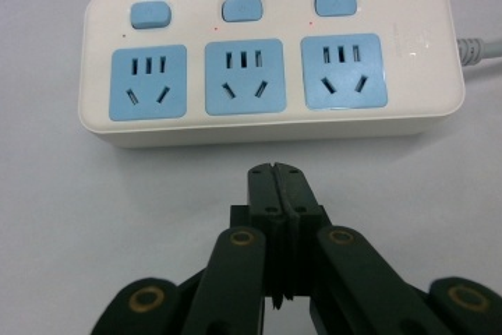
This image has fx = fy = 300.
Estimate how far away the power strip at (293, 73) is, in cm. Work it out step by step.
Real size ≈ 16.5 cm
Edge pixels: (81, 73), (460, 73)
Apparent size = 460 − 81 = 379 px
Distance = focal length × real size / apparent size = 300 × 16.5 / 379 = 13.1 cm
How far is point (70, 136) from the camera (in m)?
0.161
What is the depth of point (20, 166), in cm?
15.9
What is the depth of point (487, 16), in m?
0.162
